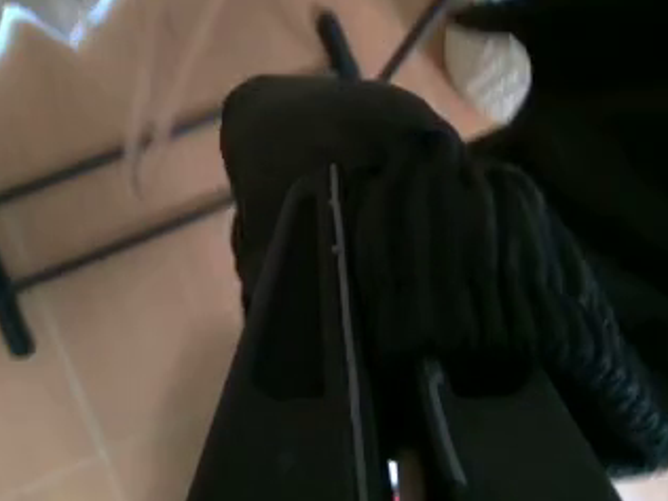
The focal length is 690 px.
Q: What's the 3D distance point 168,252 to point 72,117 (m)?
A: It comes to 0.31 metres.
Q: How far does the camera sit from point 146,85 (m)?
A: 1.31 metres or so.
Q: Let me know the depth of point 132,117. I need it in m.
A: 1.30 metres or so.
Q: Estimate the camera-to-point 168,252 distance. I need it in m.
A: It's about 1.29 metres away.
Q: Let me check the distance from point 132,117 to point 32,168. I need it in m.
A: Best guess: 0.21 metres.
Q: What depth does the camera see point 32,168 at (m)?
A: It's roughly 1.26 metres from the lens.
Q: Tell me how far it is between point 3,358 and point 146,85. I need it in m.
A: About 0.57 metres.
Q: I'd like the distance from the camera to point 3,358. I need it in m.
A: I'd say 1.23 metres.
